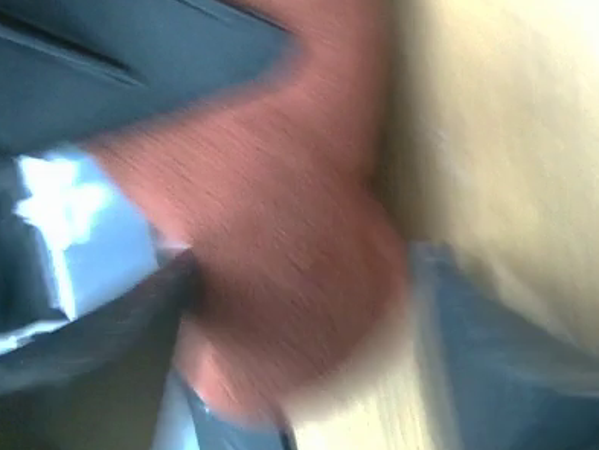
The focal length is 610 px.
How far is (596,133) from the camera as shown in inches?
4.61

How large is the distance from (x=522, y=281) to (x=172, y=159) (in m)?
0.09

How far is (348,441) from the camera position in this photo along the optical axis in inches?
9.21

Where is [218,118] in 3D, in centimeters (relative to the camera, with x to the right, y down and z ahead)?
(-1.8, -2.5, 13.9)

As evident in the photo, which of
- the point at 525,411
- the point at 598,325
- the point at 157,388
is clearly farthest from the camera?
the point at 598,325

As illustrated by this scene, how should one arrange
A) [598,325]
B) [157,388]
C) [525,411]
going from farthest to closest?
1. [598,325]
2. [157,388]
3. [525,411]

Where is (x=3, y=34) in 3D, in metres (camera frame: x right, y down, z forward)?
(-0.063, -0.041, 0.128)

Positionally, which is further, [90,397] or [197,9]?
[197,9]

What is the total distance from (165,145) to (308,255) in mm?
42

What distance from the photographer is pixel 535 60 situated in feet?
0.41

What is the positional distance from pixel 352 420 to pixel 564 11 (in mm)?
163

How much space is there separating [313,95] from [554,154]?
0.183 feet

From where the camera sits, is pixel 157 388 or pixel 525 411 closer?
pixel 525 411

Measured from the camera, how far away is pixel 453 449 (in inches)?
4.15

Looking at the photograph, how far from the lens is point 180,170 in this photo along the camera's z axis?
14.1 cm

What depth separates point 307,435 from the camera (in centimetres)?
26.1

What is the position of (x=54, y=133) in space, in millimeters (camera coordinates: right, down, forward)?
(-55, -21, 137)

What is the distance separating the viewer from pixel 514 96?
13.1cm

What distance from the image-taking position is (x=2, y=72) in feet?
0.43

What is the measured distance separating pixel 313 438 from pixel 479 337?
0.19 metres

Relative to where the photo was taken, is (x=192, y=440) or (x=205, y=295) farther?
(x=192, y=440)

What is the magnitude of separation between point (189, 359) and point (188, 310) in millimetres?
12

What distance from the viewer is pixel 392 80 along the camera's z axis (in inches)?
6.37
